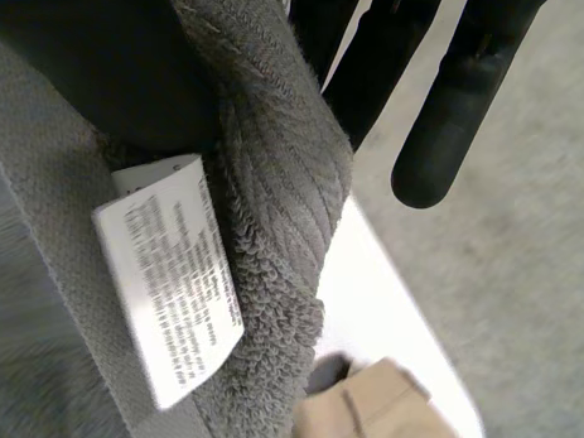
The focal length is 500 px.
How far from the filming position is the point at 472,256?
692 millimetres

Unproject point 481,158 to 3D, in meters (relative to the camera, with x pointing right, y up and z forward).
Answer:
(0.247, 0.080, 0.658)

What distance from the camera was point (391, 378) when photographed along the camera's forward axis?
472mm

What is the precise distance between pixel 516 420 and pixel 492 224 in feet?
0.919

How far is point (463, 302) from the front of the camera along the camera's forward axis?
2.336ft

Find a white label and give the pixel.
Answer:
(170,277)

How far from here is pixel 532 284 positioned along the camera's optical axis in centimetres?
66.4

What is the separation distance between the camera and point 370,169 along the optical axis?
2.403ft

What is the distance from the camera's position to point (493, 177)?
65.6 cm

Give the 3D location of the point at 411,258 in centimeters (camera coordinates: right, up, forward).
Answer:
(17.3, -5.6, 73.3)

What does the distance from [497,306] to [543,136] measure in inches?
9.15

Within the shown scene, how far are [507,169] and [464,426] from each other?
1.119 feet

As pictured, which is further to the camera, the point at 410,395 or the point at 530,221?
the point at 530,221

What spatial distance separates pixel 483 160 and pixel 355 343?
0.296 meters

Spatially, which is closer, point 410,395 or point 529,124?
point 410,395

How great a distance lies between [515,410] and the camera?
2.337 feet

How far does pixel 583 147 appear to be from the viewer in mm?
601
